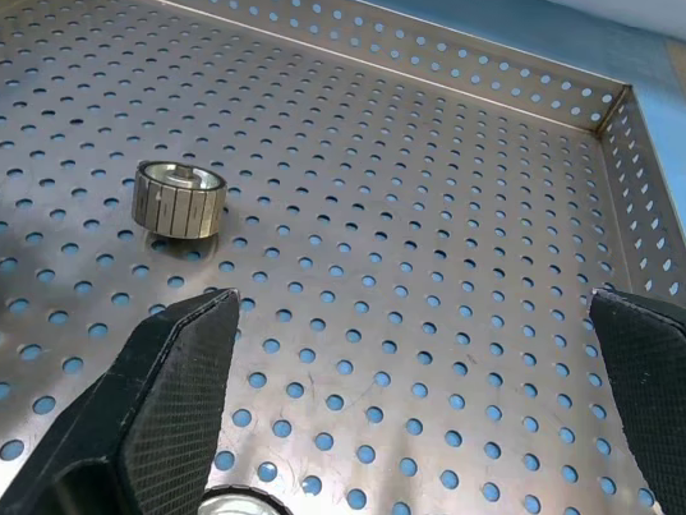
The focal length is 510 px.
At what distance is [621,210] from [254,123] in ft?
0.712

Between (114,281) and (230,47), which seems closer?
(114,281)

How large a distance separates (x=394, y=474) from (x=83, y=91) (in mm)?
250

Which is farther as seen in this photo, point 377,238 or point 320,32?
point 320,32

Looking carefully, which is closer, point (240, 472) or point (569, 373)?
point (240, 472)

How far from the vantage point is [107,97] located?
0.273m

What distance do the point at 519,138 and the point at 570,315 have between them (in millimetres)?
145

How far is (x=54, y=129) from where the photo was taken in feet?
0.816

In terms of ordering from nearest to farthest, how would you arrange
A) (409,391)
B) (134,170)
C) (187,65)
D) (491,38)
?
1. (409,391)
2. (134,170)
3. (187,65)
4. (491,38)

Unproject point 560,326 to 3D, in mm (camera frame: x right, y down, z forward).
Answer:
(100, 32, 230)

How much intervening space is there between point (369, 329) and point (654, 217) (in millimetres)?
164

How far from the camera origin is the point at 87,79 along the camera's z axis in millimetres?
280

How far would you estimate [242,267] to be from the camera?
216 mm

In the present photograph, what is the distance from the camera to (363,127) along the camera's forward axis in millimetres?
308

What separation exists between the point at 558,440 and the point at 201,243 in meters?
0.167

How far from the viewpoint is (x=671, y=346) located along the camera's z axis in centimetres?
7.5

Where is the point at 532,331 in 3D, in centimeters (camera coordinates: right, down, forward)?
(8.6, 3.4, 22.7)

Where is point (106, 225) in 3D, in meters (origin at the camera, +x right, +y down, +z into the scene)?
(-0.101, -0.014, 0.216)

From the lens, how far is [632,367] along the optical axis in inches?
3.33

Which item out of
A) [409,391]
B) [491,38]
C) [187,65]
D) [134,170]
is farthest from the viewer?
[491,38]

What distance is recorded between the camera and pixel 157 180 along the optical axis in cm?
20.3

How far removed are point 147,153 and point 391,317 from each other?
14.5cm

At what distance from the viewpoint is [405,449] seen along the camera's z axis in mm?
180
